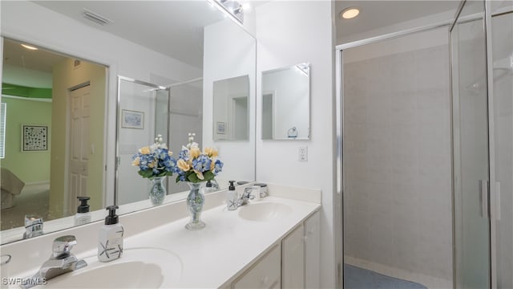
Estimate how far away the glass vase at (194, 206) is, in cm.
99.4
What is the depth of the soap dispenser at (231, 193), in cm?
132.4
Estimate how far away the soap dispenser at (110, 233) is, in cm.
69.4
